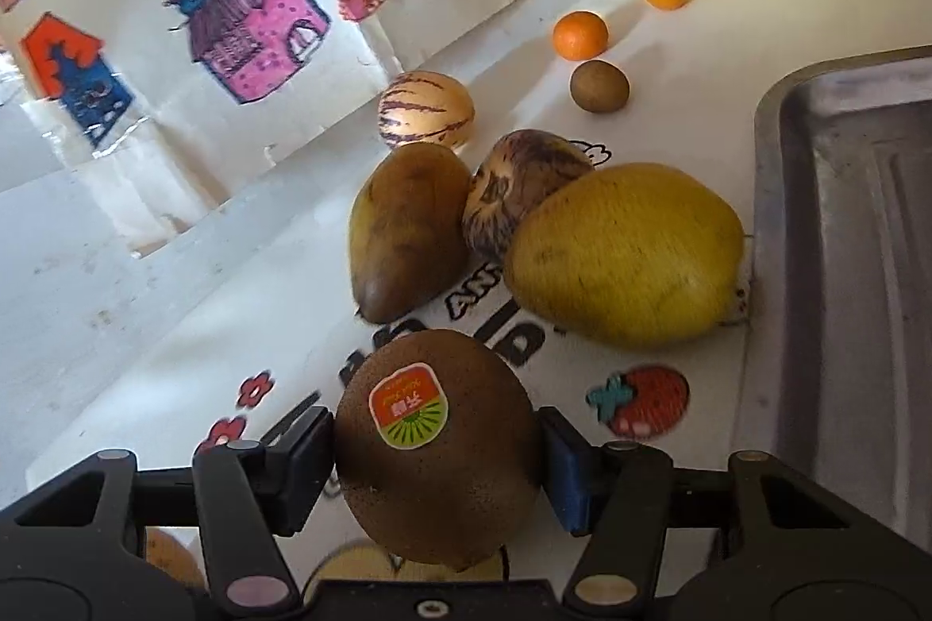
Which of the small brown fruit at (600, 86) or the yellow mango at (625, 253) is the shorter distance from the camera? The yellow mango.
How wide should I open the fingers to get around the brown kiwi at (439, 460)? 4.4 centimeters.
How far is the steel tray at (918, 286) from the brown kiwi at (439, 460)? 14.9 centimeters.
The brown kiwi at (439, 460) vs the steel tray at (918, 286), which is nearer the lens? The brown kiwi.
